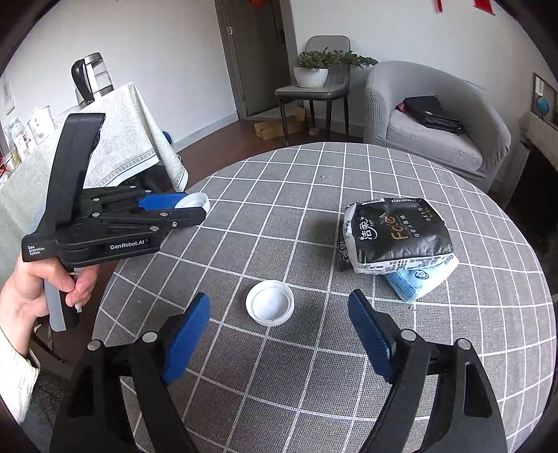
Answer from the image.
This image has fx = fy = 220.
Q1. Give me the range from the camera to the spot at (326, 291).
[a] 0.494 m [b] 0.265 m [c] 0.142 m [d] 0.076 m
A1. c

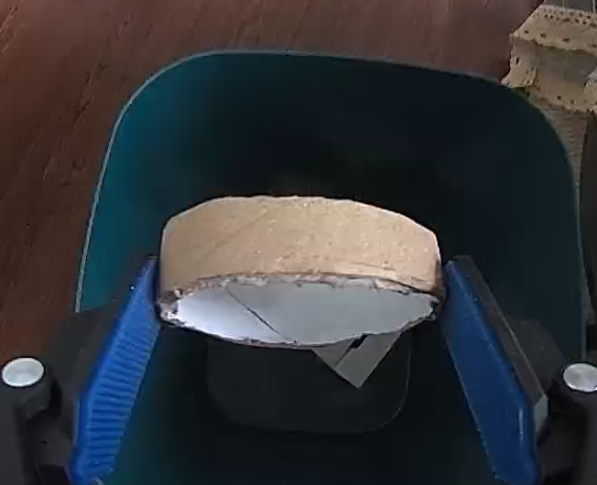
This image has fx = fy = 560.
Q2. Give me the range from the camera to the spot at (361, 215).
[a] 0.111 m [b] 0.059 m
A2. a

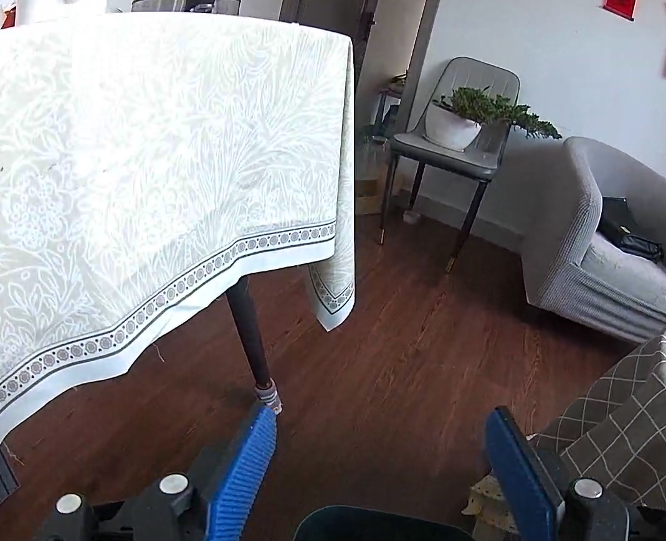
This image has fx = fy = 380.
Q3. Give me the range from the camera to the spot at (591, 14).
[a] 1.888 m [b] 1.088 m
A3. b

